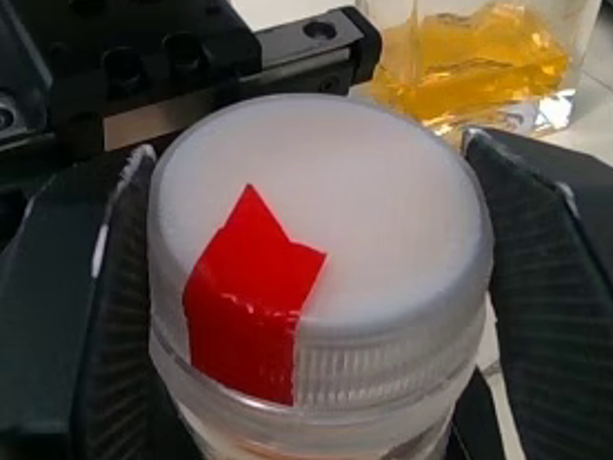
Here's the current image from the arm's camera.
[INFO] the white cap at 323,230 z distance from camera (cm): 9
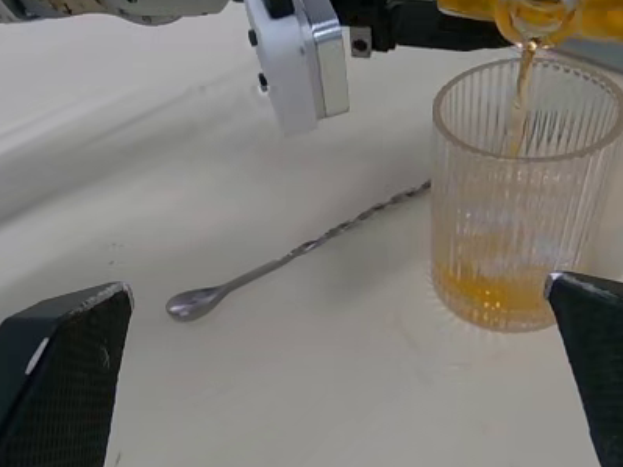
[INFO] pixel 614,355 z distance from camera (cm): 9
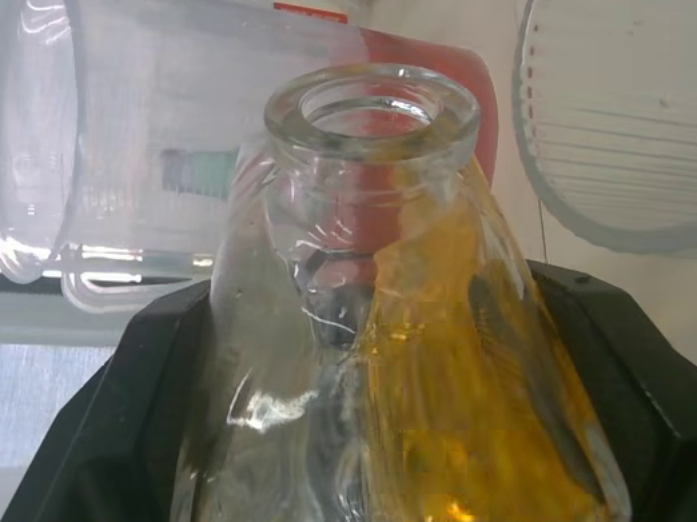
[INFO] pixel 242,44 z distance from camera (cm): 27
